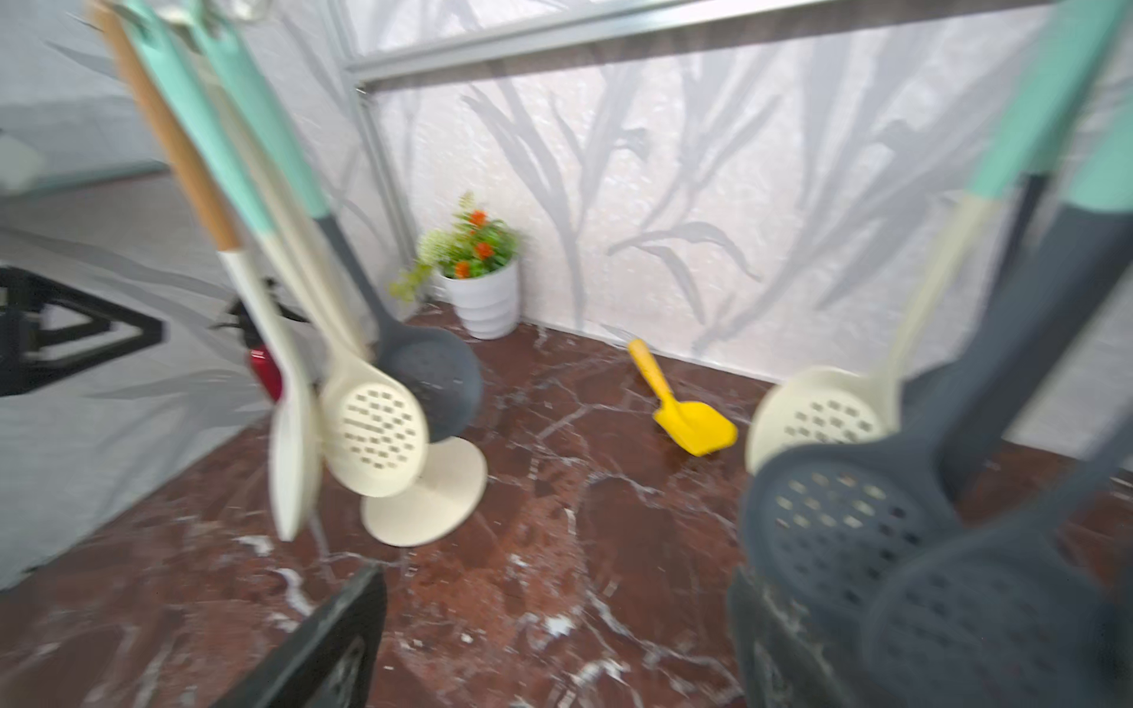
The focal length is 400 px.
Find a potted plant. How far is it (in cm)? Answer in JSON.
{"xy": [470, 252], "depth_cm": 62.0}
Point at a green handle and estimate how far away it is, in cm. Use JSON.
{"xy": [218, 40], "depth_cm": 21.0}
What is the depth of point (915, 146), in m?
0.366
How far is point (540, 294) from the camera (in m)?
0.718
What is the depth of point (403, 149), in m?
0.721
